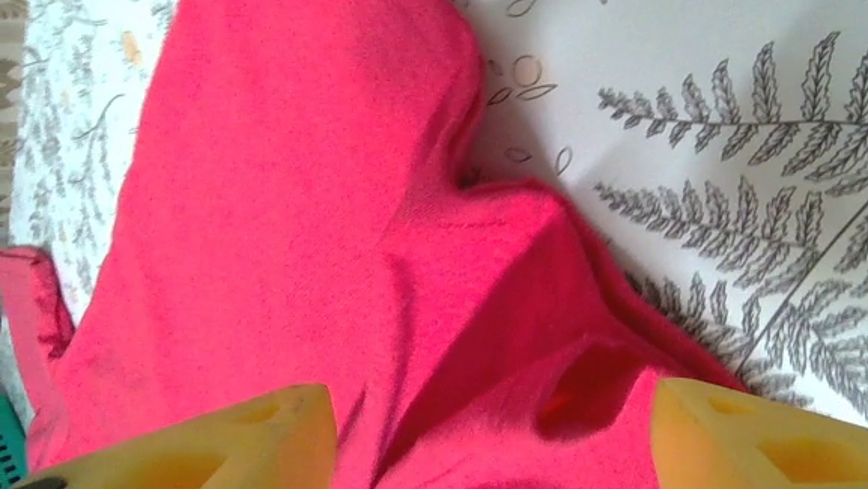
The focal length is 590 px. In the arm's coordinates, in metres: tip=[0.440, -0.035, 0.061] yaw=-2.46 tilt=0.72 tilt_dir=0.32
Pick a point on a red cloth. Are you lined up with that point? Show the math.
Red cloth: at (303, 241)
Spot straight below the gripper: (618, 316)
Error right in the image ≈ -0.109 m
Error up in the image ≈ -0.002 m
Image right, in the arm's axes = (cos(yaw), sin(yaw)) = (cos(-2.46), sin(-2.46)) = (-0.777, -0.630)
Image up, in the arm's axes = (-sin(yaw), cos(yaw)) = (0.630, -0.777)
Move = error right · image right + error up · image up = -0.109 · (-0.777, -0.630) + (-0.002) · (0.630, -0.777) = (0.083, 0.070) m
Target = tip + move = (0.440, -0.035) + (0.083, 0.070) = (0.523, 0.035) m
Distance to move = √(0.083² + 0.070²) = 0.109 m
Lined up (within 0.02 m)? 0.109 ≥ 0.02, so no
